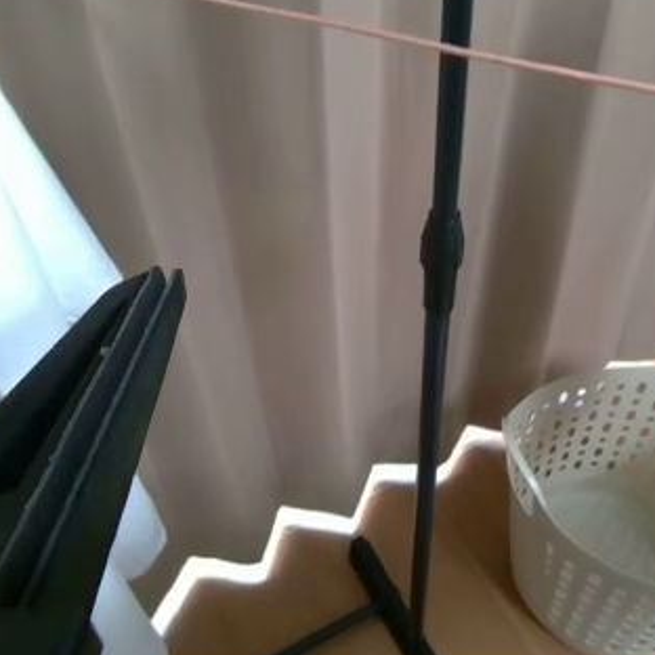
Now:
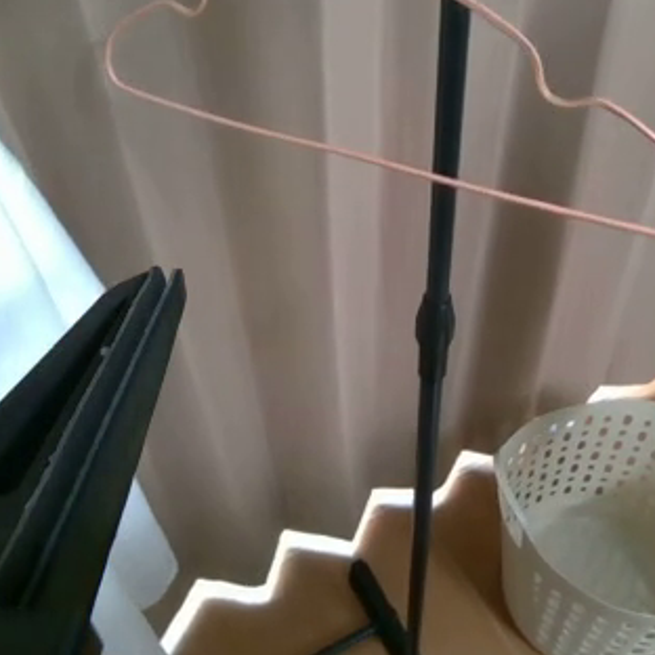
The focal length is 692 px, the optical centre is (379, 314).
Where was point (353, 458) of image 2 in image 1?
[353, 434]
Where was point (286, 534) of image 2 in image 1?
[283, 511]
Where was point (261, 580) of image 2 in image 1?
[256, 558]
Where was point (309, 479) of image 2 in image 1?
[307, 450]
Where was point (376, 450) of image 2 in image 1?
[377, 426]
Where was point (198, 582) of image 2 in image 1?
[190, 560]
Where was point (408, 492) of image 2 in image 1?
[411, 467]
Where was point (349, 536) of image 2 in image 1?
[349, 513]
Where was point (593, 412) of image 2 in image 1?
[605, 380]
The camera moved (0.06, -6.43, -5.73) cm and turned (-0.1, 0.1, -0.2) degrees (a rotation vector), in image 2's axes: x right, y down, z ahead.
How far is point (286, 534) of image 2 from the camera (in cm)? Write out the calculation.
Match in image 1: (283, 511)
Lens distortion: small
Without the rotation = (283, 511) rotated by (0.1, -0.1, 0.2) degrees = (281, 509)
Parallax in y = 509 − 534 = -25 px
Pixels from centre = 509 − 314 = 195 px
Depth = (focal length × move down − pixels from centre × move ahead) / parallax = (692 × (-6.43) − 195 × (-5.73)) / (-25) = (-4449.56 − (-1117.35)) / (-25) = -3332.21 / (-25) = 133.3 cm
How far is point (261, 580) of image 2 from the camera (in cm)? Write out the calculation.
Match in image 1: (256, 558)
Lens distortion: small
Without the rotation = (256, 558) rotated by (0.1, -0.1, 0.2) degrees = (254, 556)
Parallax in y = 556 − 580 = -24 px
Pixels from centre = 556 − 314 = 242 px
Depth = (focal length × move down − pixels from centre × move ahead) / parallax = (692 × (-6.43) − 242 × (-5.73)) / (-24) = (-4449.56 − (-1386.66)) / (-24) = -3062.9 / (-24) = 127.6 cm
